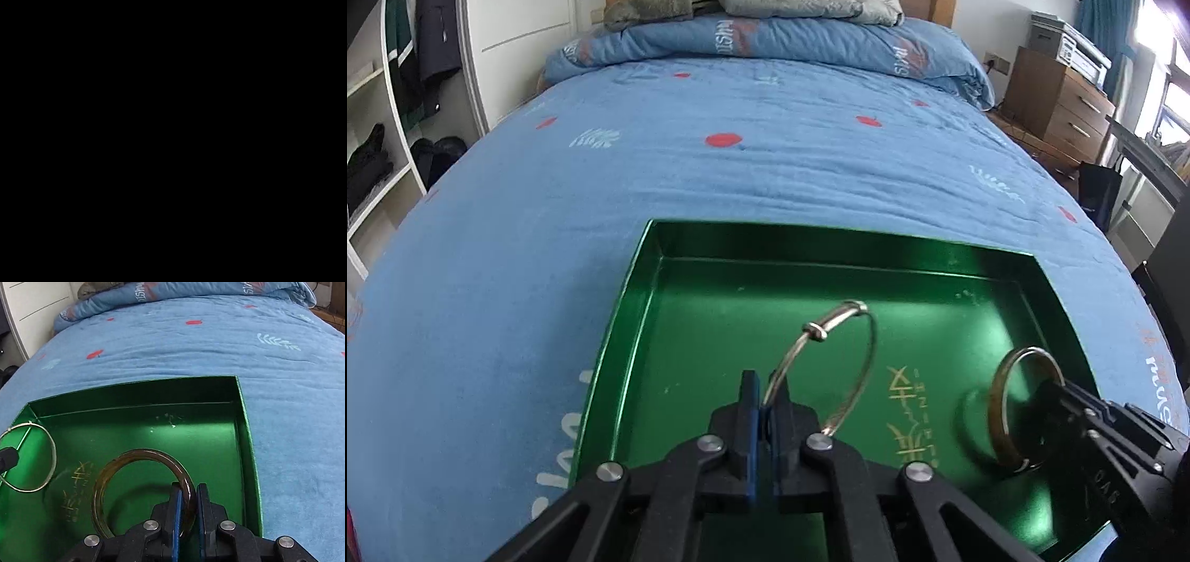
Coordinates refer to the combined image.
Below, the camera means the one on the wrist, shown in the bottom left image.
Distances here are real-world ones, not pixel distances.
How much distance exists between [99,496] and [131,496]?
0.096 ft

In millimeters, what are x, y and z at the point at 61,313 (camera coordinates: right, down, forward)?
(-710, -698, 920)

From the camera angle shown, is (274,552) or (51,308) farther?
(51,308)

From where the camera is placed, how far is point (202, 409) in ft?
0.63

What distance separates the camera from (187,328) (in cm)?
41.2

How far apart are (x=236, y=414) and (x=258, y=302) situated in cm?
72.9

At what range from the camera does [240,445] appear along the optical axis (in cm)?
14.7

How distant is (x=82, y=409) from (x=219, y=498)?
194mm

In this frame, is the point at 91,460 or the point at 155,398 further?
the point at 155,398

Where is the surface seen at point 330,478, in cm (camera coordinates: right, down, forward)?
(13.1, 4.5, 11.4)

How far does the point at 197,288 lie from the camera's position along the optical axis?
77.9 cm

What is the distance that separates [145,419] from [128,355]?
7.80 inches

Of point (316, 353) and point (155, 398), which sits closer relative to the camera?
point (155, 398)

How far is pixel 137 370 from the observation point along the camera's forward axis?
28.9 cm

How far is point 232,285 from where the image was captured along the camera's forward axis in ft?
2.43

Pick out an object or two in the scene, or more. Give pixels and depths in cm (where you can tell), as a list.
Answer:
- green metal tray (135, 410): 20.9 cm
- thick amber bangle (110, 472)

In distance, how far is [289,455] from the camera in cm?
14.0

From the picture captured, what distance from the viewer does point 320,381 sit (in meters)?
0.21
